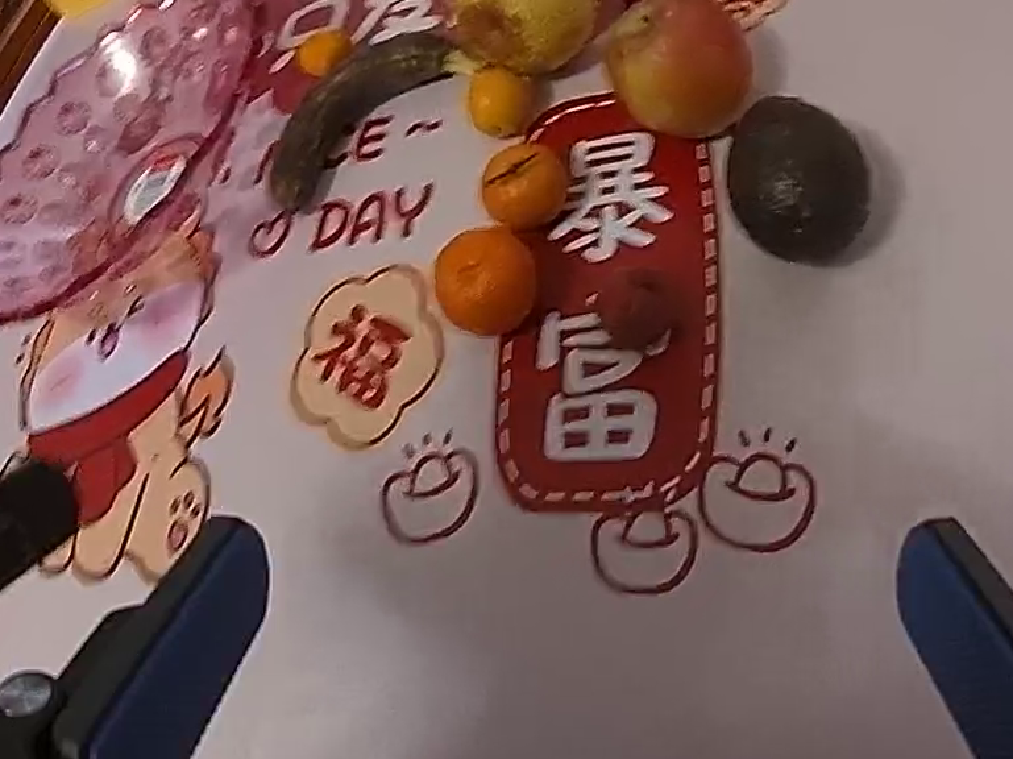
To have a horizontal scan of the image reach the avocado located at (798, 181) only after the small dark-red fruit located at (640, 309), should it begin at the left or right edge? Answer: left
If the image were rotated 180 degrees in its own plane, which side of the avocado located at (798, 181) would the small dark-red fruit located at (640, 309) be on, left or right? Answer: right
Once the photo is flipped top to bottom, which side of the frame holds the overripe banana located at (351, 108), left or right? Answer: left
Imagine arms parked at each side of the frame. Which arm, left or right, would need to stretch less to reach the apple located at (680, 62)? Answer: right
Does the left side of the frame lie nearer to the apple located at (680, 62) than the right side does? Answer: no
